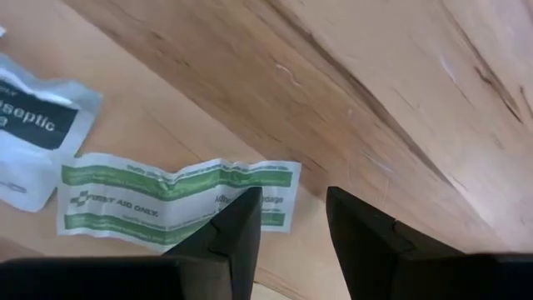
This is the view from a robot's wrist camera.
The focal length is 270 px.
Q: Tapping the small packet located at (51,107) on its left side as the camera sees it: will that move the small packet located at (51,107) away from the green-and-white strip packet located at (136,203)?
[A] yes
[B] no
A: [B] no
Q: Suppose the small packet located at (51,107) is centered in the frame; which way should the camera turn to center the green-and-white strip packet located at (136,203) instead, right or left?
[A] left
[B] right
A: [B] right
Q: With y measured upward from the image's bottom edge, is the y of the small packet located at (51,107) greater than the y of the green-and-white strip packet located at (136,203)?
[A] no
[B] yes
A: [B] yes
